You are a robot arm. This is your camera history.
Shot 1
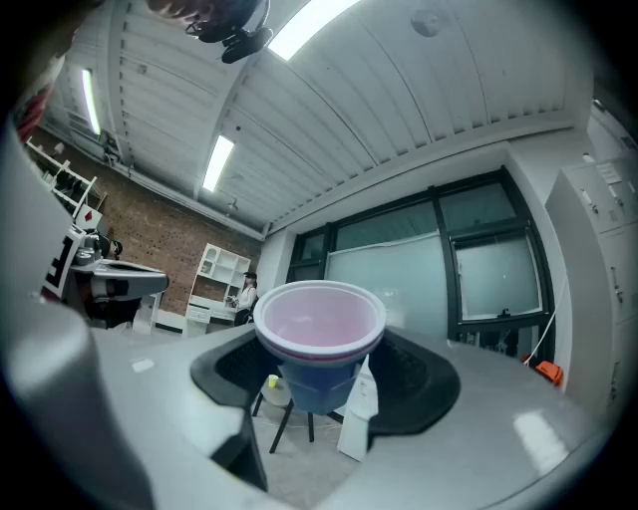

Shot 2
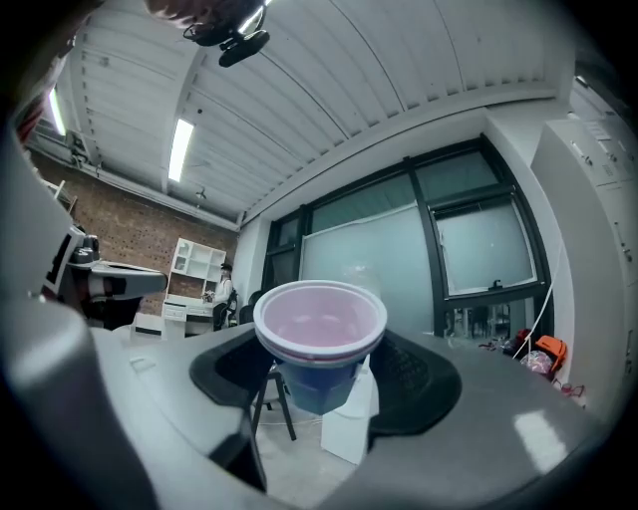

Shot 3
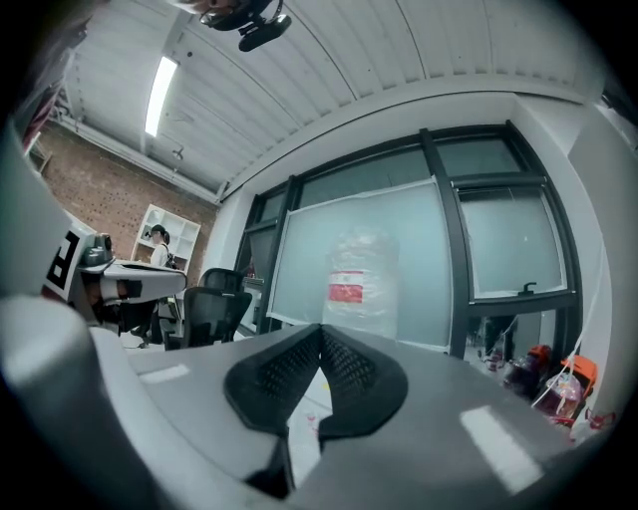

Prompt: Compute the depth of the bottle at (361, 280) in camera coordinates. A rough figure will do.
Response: 0.4 m

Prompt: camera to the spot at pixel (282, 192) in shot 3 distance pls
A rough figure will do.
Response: 2.2 m

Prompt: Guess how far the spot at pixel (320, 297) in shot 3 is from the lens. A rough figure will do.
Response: 1.3 m

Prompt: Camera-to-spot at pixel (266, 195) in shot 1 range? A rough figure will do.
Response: 2.5 m

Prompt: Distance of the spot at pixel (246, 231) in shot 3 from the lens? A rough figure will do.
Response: 2.2 m

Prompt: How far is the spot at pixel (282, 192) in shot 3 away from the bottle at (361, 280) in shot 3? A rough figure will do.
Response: 2.1 m

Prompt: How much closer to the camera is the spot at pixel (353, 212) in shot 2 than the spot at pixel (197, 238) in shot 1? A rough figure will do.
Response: 0.7 m

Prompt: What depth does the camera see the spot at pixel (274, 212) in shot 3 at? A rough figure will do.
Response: 2.2 m

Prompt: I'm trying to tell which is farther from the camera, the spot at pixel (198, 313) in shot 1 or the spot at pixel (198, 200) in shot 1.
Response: the spot at pixel (198, 200) in shot 1

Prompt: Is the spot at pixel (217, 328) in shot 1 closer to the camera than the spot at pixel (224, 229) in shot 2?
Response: yes

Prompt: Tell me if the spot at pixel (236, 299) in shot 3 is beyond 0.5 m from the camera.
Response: yes

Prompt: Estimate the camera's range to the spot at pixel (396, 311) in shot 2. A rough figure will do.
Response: 1.2 m

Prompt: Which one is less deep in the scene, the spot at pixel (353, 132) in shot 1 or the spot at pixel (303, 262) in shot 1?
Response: the spot at pixel (353, 132) in shot 1

